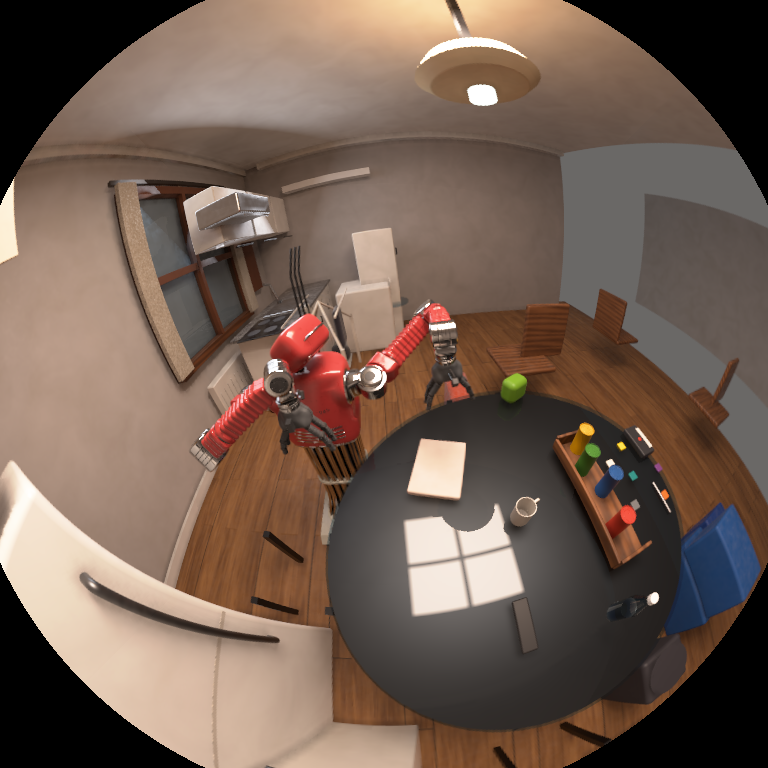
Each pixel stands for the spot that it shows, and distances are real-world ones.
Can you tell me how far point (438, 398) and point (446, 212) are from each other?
2.826 meters

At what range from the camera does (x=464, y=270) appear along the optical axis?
3684 millimetres

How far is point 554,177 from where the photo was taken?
2.596 meters

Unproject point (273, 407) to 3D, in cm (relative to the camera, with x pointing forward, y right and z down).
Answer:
(88.2, -40.9, 8.7)

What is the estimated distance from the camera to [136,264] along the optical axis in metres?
1.046

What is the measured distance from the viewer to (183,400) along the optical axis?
5.709 feet

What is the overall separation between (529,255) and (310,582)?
16.536 ft

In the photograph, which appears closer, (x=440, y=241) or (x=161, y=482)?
(x=161, y=482)

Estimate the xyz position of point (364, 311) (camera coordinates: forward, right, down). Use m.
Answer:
(3.091, -0.243, -0.904)

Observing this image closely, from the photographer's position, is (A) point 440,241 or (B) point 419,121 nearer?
(B) point 419,121

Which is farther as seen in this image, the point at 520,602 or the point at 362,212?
the point at 362,212

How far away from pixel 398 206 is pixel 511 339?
2.511m

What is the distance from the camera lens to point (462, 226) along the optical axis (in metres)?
3.267

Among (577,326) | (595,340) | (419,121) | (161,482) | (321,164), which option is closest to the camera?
(161,482)

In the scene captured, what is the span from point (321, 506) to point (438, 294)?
3523 mm

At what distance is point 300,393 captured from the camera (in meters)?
0.688

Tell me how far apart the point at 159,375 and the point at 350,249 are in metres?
3.062

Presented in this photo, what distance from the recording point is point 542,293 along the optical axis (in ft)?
12.707

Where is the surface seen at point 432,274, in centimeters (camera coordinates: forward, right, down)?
(372.5, 76.4, -172.6)

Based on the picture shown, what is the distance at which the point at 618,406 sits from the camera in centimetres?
184.9

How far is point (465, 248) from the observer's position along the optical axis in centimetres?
347.3

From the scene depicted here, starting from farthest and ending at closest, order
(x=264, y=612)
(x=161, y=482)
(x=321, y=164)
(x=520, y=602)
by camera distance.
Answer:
(x=321, y=164) > (x=161, y=482) > (x=264, y=612) > (x=520, y=602)

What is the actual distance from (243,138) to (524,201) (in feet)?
13.295
